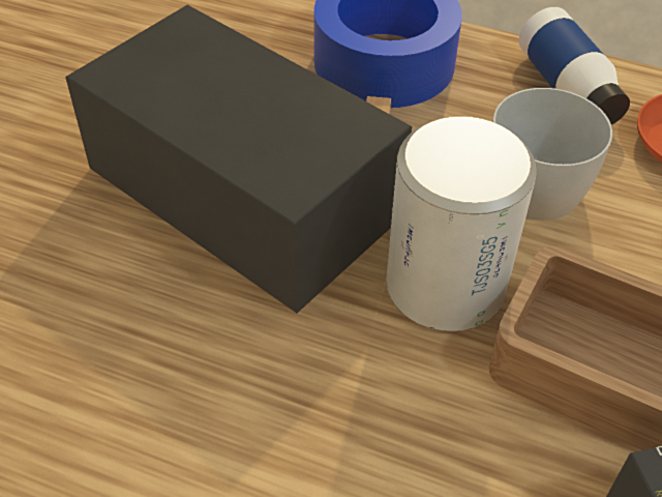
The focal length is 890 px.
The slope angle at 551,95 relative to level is 89°.
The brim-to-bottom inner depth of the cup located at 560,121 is 5.4 cm.
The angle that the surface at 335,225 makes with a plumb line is 0°.
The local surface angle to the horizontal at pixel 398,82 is 90°.
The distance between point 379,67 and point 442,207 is 21.8 cm.
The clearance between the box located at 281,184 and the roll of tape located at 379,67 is 6.9 cm.
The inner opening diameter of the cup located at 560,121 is 7.3 cm.
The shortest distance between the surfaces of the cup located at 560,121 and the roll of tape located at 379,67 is 7.9 cm.
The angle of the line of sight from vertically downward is 41°.
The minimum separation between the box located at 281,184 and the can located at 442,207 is 1.9 cm.
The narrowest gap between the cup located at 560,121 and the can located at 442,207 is 3.7 cm.
